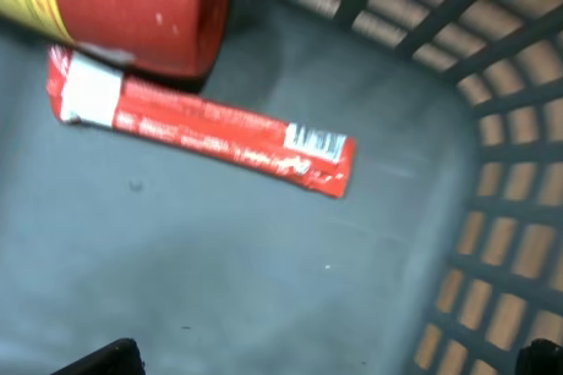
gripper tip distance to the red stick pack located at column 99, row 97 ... 17 centimeters
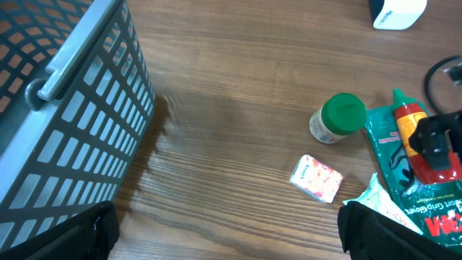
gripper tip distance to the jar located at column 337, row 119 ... 33 centimeters
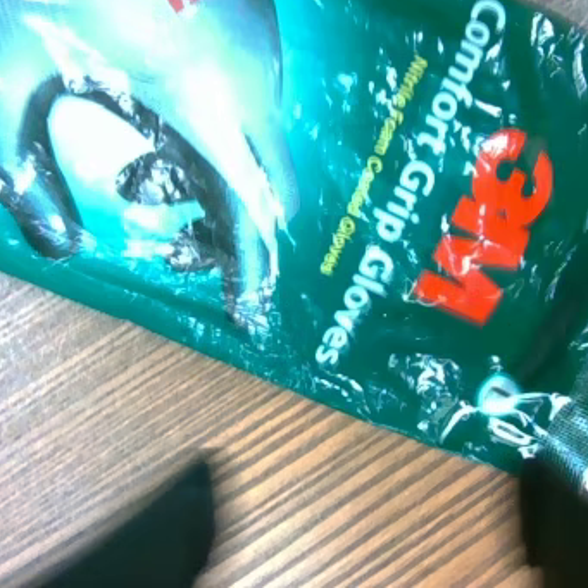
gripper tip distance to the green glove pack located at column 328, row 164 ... 8 centimeters
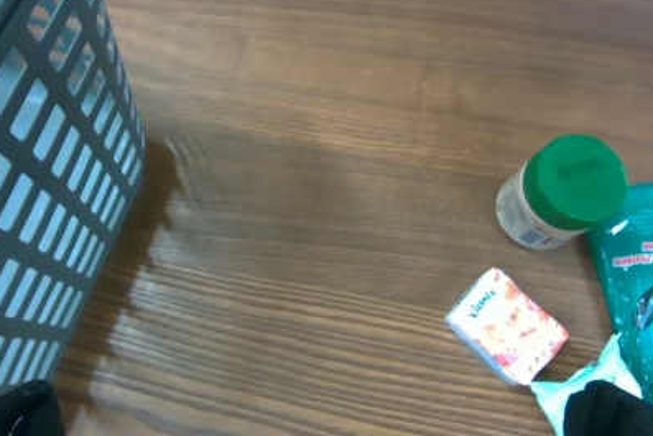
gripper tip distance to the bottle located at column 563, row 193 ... 32 centimeters
